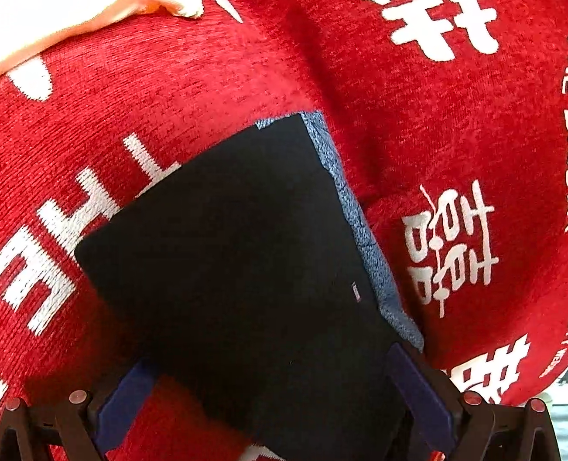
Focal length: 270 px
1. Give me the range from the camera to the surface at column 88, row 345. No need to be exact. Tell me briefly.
Close to 4 inches.
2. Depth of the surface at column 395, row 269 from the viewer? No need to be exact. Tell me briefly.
12 inches.
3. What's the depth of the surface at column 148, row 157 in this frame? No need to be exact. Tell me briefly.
Depth: 5 inches.
